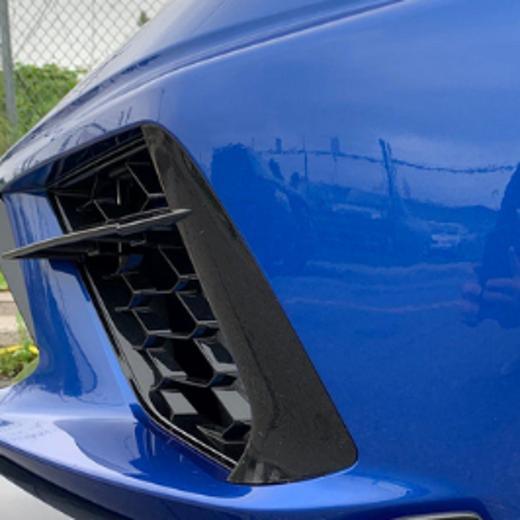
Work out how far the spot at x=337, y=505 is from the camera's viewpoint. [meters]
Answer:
about 1.25 meters
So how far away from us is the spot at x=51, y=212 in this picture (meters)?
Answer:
about 1.56 meters
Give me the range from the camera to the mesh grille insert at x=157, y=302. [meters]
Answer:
about 1.48 meters
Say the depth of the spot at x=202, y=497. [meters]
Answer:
about 1.30 meters
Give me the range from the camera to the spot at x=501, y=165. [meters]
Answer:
about 1.20 meters
